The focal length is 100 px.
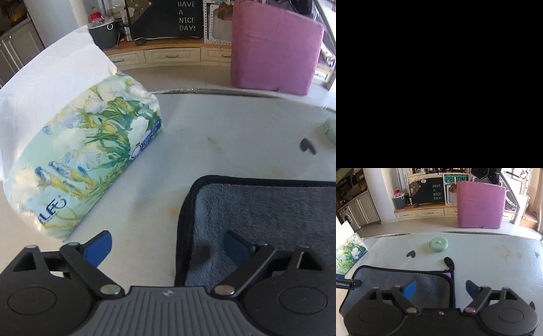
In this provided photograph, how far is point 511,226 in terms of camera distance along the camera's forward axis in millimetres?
1532

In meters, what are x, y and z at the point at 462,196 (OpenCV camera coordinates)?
(0.312, -0.777, 1.199)

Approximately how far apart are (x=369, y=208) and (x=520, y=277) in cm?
254.3

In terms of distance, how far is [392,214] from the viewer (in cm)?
179.0

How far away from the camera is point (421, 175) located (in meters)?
1.259

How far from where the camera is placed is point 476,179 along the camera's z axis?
112.2 cm

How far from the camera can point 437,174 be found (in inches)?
47.62

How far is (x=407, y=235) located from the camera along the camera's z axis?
1.101ft

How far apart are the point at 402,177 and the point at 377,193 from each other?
62.6 cm

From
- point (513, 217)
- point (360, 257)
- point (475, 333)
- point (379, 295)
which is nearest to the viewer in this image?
point (475, 333)

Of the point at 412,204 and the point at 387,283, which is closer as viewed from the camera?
the point at 387,283

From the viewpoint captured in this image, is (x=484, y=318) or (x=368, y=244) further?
(x=368, y=244)

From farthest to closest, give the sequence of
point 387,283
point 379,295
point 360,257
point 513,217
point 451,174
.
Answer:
1. point 513,217
2. point 451,174
3. point 360,257
4. point 387,283
5. point 379,295

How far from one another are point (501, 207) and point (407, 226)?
65.18 inches

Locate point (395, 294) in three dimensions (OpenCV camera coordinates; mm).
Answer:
(-37, 36, 73)

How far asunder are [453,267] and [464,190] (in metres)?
1.300

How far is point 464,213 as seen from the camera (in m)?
1.364

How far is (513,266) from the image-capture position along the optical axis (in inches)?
8.41

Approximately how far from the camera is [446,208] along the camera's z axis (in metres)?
1.635

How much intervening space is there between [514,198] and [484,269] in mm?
1850

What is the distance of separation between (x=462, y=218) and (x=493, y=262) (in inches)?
52.22

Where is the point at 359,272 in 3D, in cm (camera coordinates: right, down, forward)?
(-24.4, 5.7, 22.5)

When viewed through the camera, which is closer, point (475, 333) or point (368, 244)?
point (475, 333)
